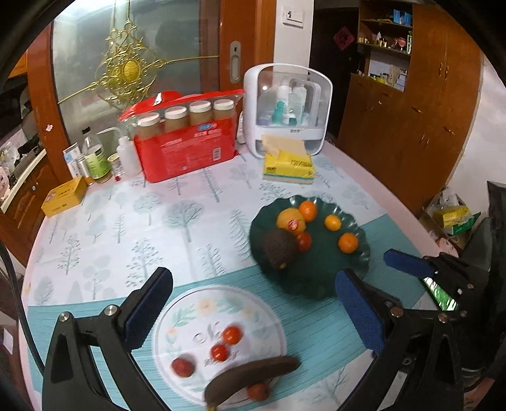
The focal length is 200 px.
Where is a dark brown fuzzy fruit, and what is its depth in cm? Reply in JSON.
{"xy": [280, 243], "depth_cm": 29.9}
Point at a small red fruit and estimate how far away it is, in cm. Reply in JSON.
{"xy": [182, 365], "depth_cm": 18.5}
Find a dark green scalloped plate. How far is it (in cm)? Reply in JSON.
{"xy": [310, 276], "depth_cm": 31.3}
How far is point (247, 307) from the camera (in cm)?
27.8
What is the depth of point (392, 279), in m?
0.301
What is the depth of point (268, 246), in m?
0.302
